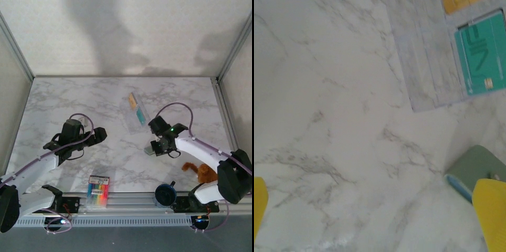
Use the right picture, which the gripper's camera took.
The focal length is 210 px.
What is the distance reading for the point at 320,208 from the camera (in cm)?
18.7

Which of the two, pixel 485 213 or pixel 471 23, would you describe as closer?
pixel 485 213

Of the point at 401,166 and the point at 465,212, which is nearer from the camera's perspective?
the point at 401,166

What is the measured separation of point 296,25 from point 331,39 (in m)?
0.04

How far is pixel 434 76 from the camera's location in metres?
0.32

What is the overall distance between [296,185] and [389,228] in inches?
4.88

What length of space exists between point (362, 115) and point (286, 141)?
8.5cm

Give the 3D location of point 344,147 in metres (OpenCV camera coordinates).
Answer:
(-0.036, 0.022, 0.208)

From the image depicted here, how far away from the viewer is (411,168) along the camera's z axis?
0.27 metres

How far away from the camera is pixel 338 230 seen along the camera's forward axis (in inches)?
7.75

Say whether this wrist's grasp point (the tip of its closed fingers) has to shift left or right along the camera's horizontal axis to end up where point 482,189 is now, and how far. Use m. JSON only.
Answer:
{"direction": "right", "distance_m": 0.048}

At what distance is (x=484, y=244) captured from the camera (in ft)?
1.23

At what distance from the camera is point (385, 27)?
0.26m

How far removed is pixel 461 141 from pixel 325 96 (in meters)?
0.25

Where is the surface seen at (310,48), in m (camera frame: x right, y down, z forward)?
(-0.066, -0.074, 0.193)

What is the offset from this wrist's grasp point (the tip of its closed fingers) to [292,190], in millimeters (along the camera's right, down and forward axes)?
(-70, 26, 77)

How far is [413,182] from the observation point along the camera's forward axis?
10.62 inches

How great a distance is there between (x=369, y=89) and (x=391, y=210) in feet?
0.47

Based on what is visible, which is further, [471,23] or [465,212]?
[465,212]

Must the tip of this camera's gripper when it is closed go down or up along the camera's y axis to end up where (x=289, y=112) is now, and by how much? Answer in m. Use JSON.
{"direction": "up", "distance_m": 0.041}

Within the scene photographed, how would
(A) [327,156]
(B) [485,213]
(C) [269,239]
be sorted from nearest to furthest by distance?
1. (B) [485,213]
2. (C) [269,239]
3. (A) [327,156]

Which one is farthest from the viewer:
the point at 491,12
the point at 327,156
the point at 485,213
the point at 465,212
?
the point at 465,212

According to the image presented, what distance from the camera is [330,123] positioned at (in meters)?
0.20

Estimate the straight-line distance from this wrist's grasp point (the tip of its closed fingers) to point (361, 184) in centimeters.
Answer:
12.8

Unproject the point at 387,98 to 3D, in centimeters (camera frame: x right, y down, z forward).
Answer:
(0.9, -3.4, 25.1)

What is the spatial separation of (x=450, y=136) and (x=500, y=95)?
229mm

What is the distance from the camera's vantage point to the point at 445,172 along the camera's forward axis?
31.5 centimetres
